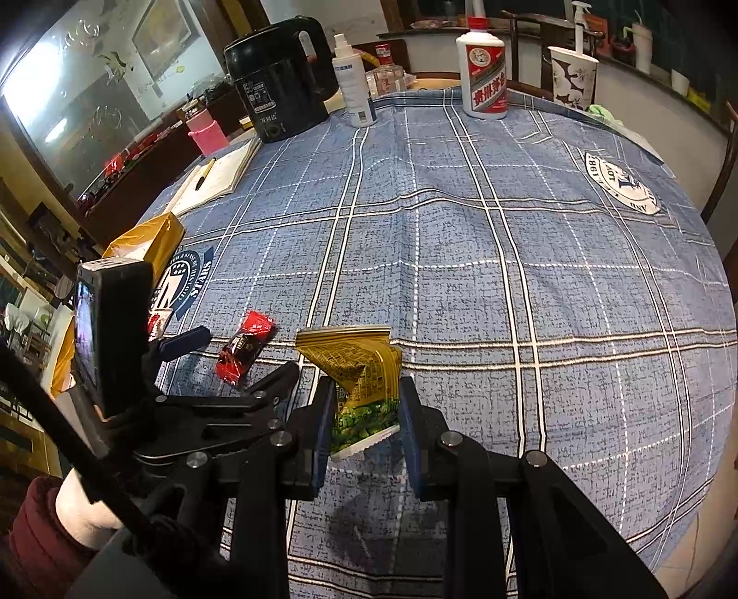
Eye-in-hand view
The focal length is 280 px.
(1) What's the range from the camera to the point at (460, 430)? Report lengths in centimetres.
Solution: 15.2 centimetres, roughly.
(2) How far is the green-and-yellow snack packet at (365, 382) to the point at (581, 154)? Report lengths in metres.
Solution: The distance is about 0.401 metres.
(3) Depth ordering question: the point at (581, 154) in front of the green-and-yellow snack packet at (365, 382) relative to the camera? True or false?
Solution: False
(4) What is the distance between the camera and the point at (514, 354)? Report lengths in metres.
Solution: The depth is 0.167 metres.
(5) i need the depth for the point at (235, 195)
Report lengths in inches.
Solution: 14.6 inches or so.
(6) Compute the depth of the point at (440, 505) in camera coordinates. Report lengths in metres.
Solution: About 0.131 metres from the camera.
